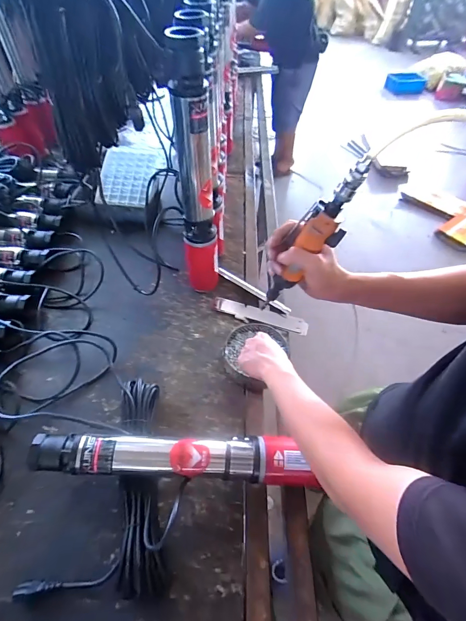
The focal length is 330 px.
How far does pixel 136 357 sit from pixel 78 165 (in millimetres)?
405

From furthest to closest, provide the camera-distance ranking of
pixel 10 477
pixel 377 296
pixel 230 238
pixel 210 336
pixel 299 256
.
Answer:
pixel 230 238 > pixel 210 336 > pixel 10 477 > pixel 377 296 > pixel 299 256

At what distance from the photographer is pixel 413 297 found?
0.460 metres

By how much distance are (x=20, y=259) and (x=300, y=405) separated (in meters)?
0.813

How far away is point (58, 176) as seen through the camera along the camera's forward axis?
1.096 metres

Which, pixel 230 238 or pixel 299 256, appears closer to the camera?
pixel 299 256

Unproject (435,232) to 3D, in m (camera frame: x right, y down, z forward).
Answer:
(1.534, -0.593, 2.468)

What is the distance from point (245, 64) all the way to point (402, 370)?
6.761ft

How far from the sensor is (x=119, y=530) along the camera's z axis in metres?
0.540

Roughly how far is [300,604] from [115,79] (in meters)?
0.995

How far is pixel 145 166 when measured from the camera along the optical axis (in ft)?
3.676

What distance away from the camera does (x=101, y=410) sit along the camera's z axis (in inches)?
26.02

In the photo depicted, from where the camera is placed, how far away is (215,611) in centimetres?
48.0

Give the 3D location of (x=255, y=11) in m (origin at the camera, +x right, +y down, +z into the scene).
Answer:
(0.144, -1.949, 2.125)

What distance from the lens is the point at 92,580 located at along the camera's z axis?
497 mm

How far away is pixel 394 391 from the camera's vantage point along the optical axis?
1.808ft

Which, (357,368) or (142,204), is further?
(357,368)

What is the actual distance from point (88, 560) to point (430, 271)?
68.5 centimetres

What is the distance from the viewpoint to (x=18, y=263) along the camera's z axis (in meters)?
0.858

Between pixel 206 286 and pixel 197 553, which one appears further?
pixel 206 286

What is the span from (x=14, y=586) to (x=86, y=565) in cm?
10.3

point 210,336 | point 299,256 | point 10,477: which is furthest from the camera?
point 210,336

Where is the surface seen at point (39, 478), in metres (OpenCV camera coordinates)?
(-0.344, 0.299, 0.578)
